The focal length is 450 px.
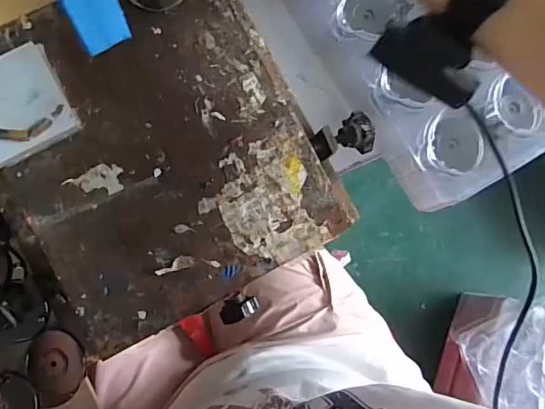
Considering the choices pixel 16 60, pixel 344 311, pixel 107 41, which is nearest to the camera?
pixel 107 41

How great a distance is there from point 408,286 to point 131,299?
97.0 cm

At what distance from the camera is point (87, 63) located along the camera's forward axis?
35.4 cm

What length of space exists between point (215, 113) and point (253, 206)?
0.085 metres

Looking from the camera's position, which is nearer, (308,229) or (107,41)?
(107,41)

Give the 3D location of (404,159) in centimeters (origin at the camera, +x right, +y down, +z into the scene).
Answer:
(11.9, -4.2, 43.6)

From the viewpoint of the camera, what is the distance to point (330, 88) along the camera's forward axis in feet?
1.517

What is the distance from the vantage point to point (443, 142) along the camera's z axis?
446mm

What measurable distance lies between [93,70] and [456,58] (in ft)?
0.880

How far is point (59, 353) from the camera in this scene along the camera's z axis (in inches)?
14.63

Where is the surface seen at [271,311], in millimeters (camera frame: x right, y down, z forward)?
(-3, 112, 468)

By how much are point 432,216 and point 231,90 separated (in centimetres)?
92.9

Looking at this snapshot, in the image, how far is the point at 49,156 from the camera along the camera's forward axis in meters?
0.343

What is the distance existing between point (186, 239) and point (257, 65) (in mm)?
159

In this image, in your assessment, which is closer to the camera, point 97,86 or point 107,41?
point 107,41

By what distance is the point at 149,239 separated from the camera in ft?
1.167

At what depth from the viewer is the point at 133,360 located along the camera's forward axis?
45.1 cm

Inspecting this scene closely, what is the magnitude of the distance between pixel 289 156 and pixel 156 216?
0.123 metres

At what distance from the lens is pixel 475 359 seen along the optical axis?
0.973 metres

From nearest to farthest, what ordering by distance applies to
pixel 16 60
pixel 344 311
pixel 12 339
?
pixel 16 60 → pixel 12 339 → pixel 344 311

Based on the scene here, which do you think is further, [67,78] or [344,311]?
[344,311]

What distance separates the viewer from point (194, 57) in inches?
14.75

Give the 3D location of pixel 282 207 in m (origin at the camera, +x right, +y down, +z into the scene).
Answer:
(0.007, 0.002, 0.379)
